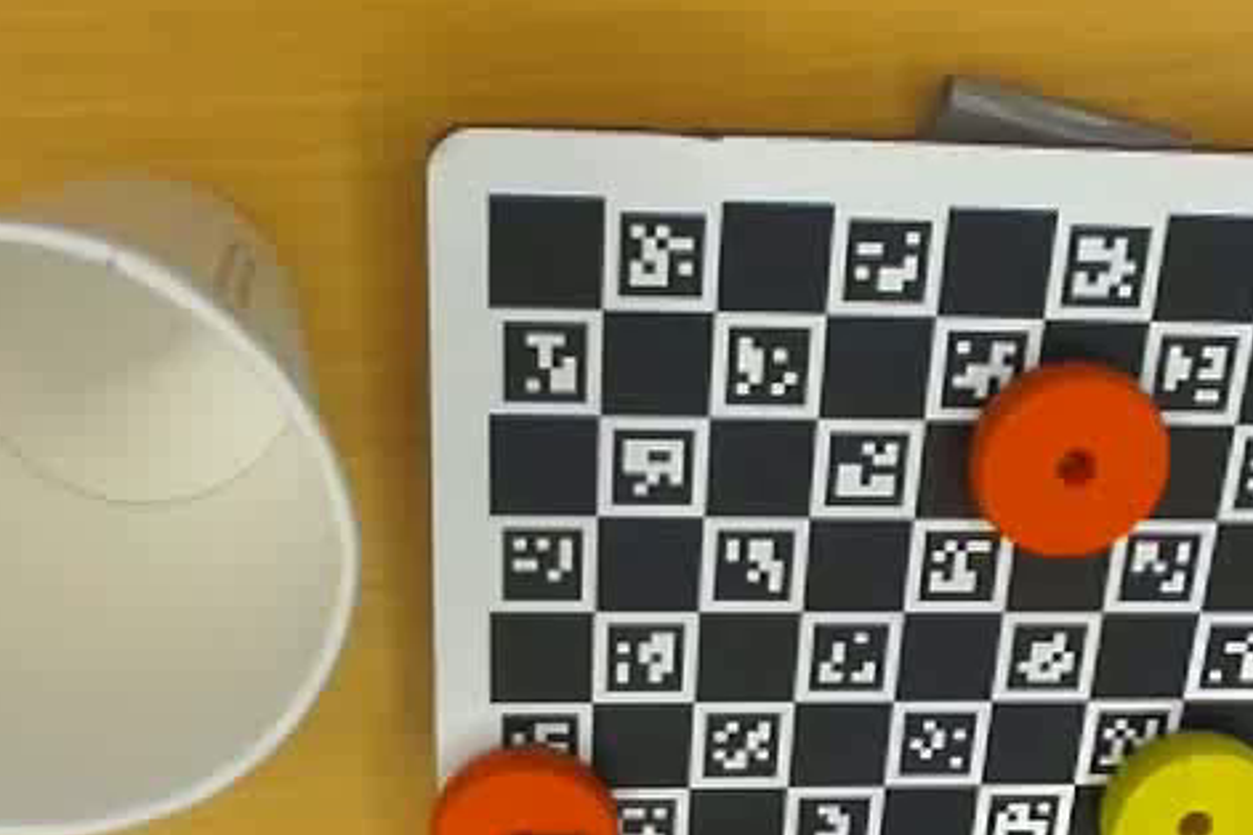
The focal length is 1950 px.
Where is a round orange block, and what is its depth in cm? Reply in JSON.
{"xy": [1070, 445], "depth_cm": 35.5}
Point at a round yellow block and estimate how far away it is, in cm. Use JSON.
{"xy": [1187, 809], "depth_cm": 39.8}
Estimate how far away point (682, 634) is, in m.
0.376
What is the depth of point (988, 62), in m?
0.353
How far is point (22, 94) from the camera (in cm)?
33.6
